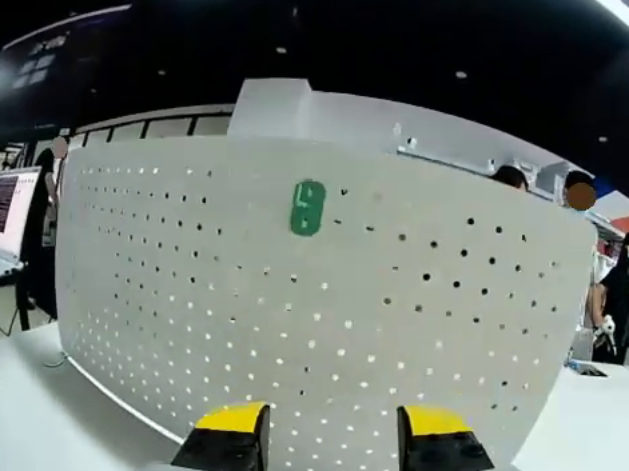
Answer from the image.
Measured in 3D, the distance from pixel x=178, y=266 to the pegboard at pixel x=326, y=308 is 15.4 centimetres.
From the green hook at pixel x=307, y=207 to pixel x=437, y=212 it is 10.2 centimetres.
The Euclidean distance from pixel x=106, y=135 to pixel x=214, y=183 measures 579.3 centimetres.
